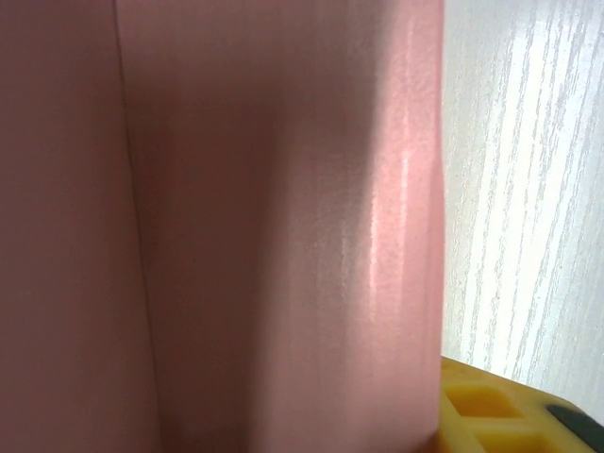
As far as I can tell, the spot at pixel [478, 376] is 7.2 centimeters from the camera.
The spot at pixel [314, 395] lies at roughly 5.6 centimeters from the camera.
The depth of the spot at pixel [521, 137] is 13.5 centimeters.
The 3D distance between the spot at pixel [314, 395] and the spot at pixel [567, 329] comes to 13.7 centimeters.
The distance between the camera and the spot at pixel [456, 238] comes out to 14.4 centimeters.
